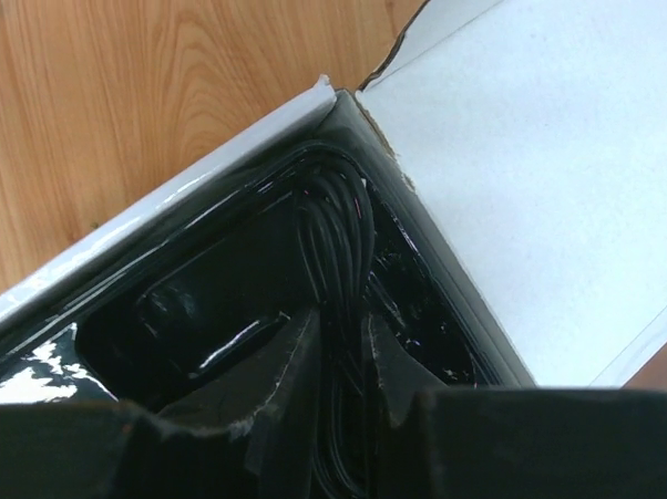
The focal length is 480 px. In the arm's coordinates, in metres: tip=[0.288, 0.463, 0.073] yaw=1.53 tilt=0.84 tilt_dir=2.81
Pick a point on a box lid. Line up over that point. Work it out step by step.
Box lid: pixel (607, 130)
Spot straight below the gripper: (336, 317)
Error right in the image ≈ 0.096 m
Error up in the image ≈ 0.063 m
Image right, in the arm's axes = (cos(yaw), sin(yaw)) = (cos(1.53), sin(1.53)) = (0.041, 0.999)
Image up, in the arm's axes = (-sin(yaw), cos(yaw)) = (-0.999, 0.041)
Move = error right × image right + error up × image up = 0.096 × (0.041, 0.999) + 0.063 × (-0.999, 0.041) = (-0.059, 0.098) m
Target = tip + move = (0.288, 0.463) + (-0.059, 0.098) = (0.229, 0.561) m
Length of the move = √((-0.059)² + 0.098²) = 0.114 m
Lined up to begin with (within 0.02 m)? 0.114 ≥ 0.02, so no
